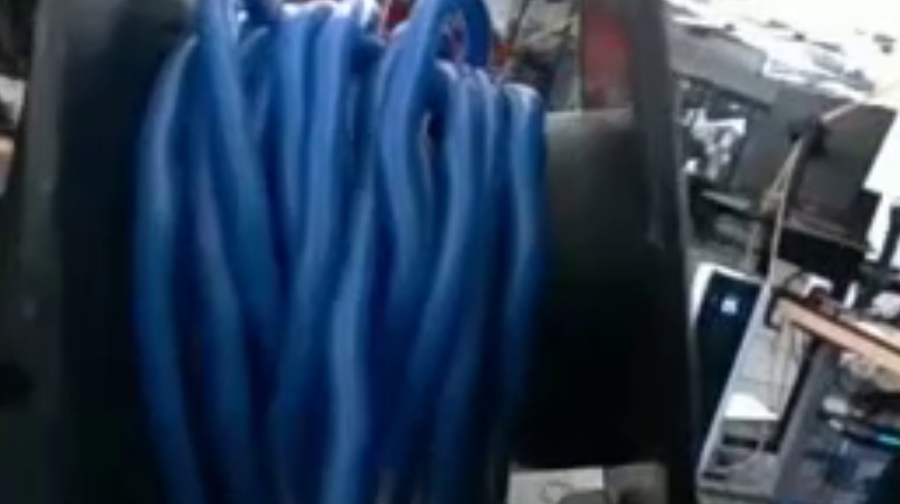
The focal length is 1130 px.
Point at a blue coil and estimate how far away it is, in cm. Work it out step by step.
Pixel: (334, 267)
Opposite edges: (137, 358), (522, 377)
Size in pixels = sqrt((522 - 137)**2 + (377 - 358)**2) = 385 px
True size ~ 3.6 cm
Distance from the camera = focal length * true size / size in pixels = 1130 * 3.6 / 385 = 10.6 cm
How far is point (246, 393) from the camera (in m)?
0.106
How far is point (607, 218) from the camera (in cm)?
11.0
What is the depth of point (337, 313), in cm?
10.5
